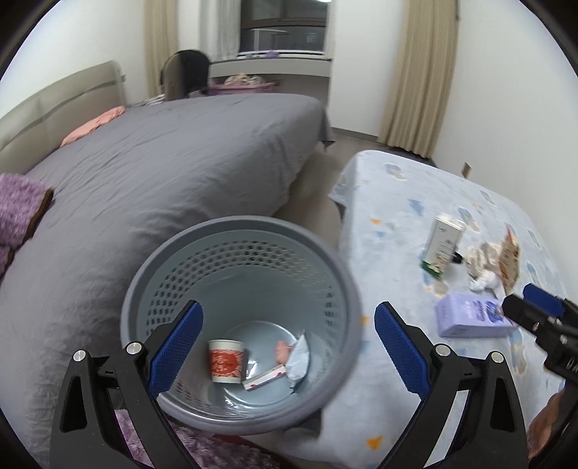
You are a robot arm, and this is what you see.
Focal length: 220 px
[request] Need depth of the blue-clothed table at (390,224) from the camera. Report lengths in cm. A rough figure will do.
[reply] 34cm.
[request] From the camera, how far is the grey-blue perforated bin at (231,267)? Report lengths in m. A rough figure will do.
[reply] 0.35m.
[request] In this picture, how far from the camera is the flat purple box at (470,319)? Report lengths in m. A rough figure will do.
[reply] 0.18m.
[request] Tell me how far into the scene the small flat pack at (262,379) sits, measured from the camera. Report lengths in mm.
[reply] 362mm.
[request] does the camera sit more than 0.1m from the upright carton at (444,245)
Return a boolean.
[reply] True
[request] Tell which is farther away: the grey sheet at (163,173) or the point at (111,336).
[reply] The grey sheet at (163,173).
